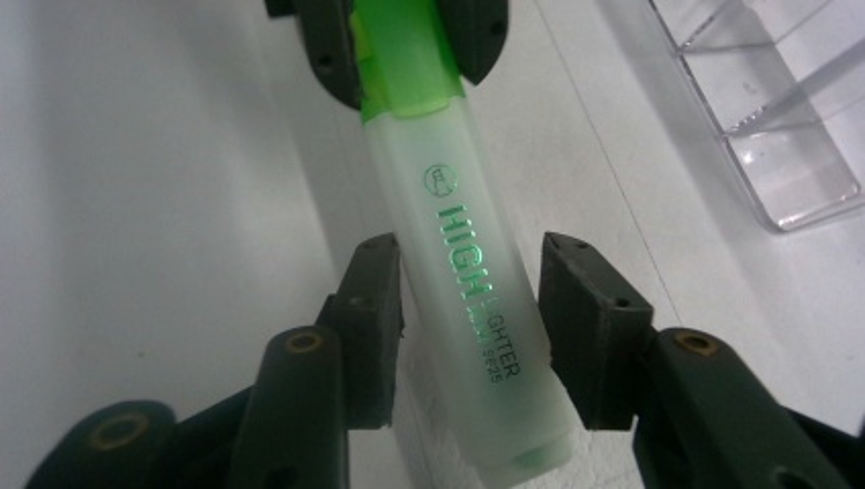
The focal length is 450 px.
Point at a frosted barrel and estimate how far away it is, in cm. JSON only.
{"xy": [460, 276], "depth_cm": 9.4}
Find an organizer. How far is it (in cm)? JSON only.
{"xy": [776, 113], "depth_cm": 18.6}
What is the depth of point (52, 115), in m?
0.12
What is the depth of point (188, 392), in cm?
11.0
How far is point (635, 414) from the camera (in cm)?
7.1
